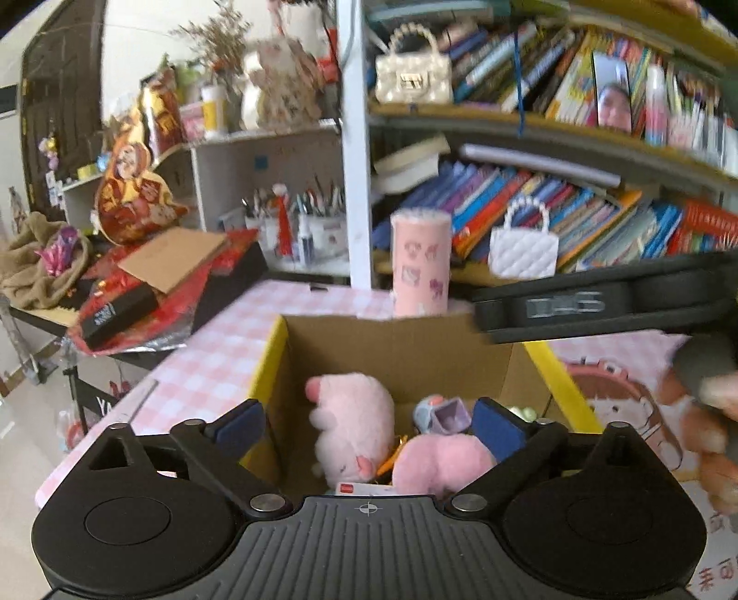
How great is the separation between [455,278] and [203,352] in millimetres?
440

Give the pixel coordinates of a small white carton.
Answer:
[365, 488]

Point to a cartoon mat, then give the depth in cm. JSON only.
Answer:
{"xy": [618, 406], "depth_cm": 34.4}

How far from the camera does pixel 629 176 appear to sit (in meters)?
0.514

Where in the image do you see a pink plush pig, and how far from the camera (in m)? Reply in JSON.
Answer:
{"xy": [353, 416], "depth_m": 0.276}

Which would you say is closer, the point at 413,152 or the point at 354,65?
the point at 354,65

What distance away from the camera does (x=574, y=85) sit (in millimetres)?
427

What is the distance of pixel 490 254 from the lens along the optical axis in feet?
1.907

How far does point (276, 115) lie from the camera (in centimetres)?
50.0

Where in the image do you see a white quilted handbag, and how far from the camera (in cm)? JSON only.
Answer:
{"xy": [524, 249], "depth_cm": 54.8}

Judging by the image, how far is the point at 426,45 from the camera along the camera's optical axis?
432 millimetres

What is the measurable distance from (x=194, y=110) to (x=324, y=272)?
1.708 feet

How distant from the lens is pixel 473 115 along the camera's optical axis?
1.541 ft

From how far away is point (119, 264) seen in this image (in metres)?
0.651

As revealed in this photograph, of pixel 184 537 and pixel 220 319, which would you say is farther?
pixel 220 319

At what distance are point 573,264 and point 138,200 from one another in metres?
0.961

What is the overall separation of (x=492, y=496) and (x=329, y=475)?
0.726ft

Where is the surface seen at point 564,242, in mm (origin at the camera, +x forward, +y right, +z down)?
(567, 365, -145)

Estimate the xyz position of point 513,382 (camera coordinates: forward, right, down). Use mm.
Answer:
(334, 148, 67)

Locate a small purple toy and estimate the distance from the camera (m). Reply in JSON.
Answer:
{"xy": [445, 413], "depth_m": 0.309}

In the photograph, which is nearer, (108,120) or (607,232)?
(607,232)

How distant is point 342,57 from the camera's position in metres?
0.442
